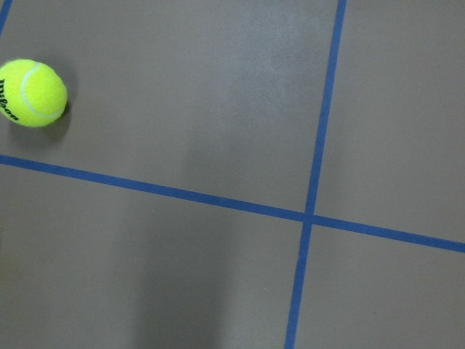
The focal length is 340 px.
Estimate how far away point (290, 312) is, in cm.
35.3
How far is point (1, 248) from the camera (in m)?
0.364
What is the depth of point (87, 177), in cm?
37.5
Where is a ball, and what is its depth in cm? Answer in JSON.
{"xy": [33, 91], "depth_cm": 32.7}
